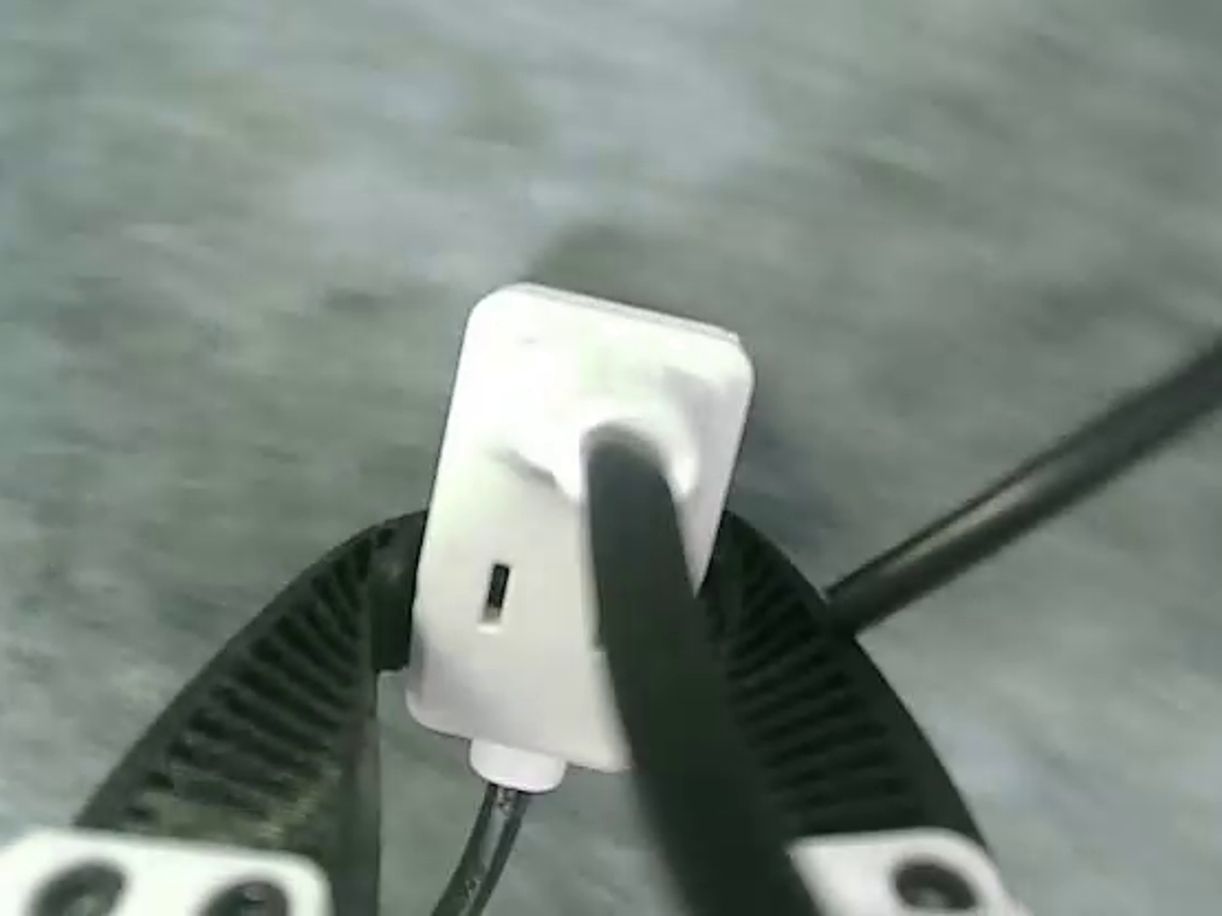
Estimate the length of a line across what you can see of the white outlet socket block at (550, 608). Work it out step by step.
Physical size ~ 5.9 cm
Edge pixels: (510, 784), (621, 305)
Apparent size = sqrt((621 - 510)**2 + (784 - 305)**2) = 492 px
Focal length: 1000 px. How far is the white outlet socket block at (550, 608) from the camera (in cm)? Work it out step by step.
Distance = focal length * physical size / apparent size = 1000 * 5.9 / 492 = 12.0 cm
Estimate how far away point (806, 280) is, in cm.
13.9
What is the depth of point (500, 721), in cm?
11.4
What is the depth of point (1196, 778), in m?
0.148
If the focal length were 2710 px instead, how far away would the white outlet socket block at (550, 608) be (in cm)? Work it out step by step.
Distance = focal length * physical size / apparent size = 2710 * 5.9 / 492 = 32.5 cm
